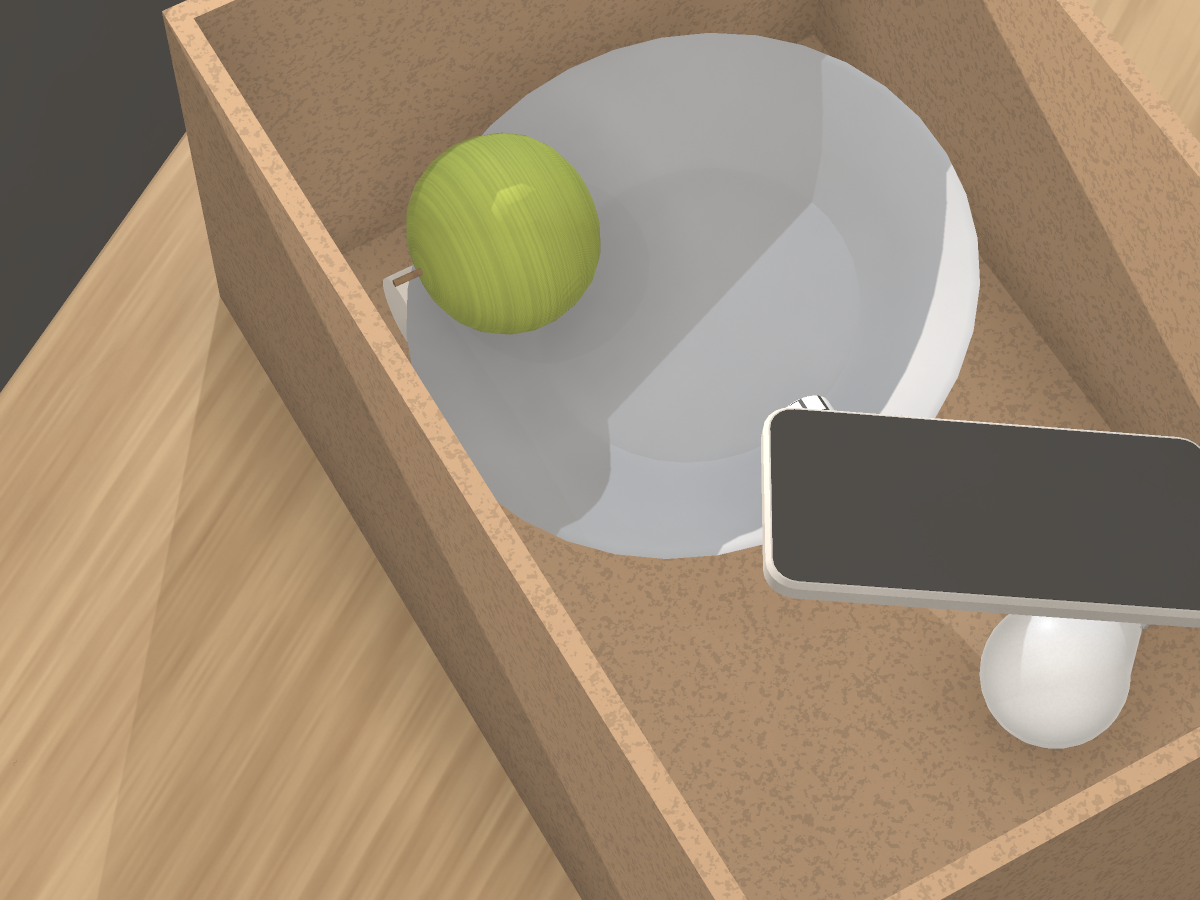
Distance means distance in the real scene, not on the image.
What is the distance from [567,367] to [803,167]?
0.350 ft

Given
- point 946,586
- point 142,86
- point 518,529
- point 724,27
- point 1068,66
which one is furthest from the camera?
point 142,86

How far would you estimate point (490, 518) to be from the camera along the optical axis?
90.1 cm

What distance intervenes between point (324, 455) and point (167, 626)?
0.081m

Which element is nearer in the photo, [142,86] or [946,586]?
[946,586]

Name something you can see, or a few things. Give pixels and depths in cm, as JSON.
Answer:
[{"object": "bulb", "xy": [1058, 676], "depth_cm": 100.8}, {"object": "phone", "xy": [981, 516], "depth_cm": 95.5}]

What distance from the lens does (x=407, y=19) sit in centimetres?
105.3

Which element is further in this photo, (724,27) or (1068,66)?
(724,27)

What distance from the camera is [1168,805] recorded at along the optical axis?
2.907 ft

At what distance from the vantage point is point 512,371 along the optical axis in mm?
1053

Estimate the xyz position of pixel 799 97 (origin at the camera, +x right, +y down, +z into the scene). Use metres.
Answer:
(0.069, -0.121, 1.062)

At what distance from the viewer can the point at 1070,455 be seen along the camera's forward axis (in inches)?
38.29

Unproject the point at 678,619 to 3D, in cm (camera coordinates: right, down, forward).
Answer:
(2.7, 5.9, 107.1)

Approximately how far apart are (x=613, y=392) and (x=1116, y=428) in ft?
0.620

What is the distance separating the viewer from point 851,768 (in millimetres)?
1043

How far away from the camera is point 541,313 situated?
1018 millimetres

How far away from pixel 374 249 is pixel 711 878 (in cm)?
37.6

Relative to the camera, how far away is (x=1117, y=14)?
1.205 m
